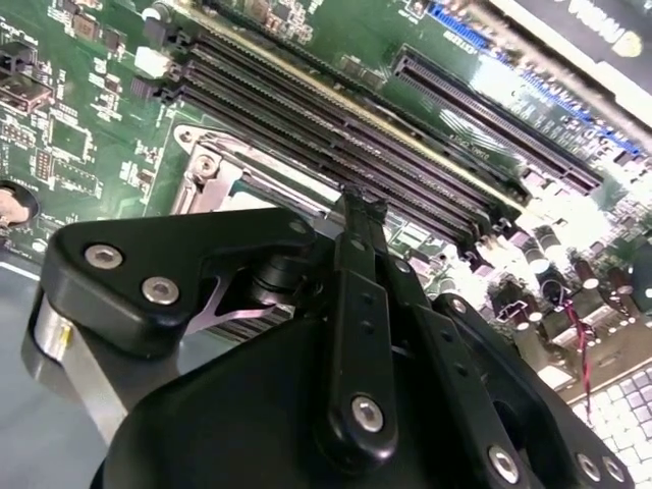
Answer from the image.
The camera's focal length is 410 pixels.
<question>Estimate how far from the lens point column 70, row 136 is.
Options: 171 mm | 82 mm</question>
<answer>171 mm</answer>
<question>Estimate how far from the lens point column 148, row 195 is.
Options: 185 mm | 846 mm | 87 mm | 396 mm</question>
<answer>185 mm</answer>
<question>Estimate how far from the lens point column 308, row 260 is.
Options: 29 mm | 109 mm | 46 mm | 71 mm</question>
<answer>109 mm</answer>
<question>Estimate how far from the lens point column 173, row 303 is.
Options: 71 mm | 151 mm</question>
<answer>71 mm</answer>
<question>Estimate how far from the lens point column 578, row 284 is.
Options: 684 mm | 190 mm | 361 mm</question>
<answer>190 mm</answer>
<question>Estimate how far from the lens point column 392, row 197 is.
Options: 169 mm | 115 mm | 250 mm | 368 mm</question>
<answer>169 mm</answer>
